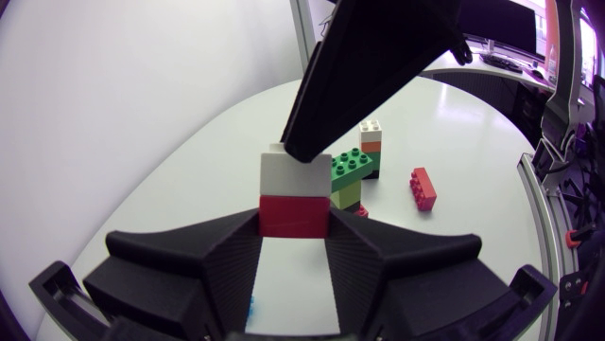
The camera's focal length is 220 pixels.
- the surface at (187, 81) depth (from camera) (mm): 600
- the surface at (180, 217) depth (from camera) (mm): 352
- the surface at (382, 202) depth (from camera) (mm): 302
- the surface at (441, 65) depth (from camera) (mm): 776
